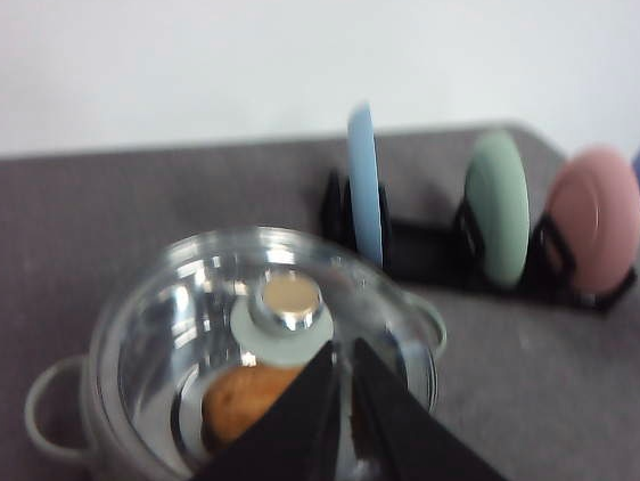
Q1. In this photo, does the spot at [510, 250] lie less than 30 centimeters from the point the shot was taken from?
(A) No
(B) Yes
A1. (A) No

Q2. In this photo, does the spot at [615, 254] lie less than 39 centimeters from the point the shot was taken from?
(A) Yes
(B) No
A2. (B) No

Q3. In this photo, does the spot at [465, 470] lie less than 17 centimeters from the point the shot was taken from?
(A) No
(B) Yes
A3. (B) Yes

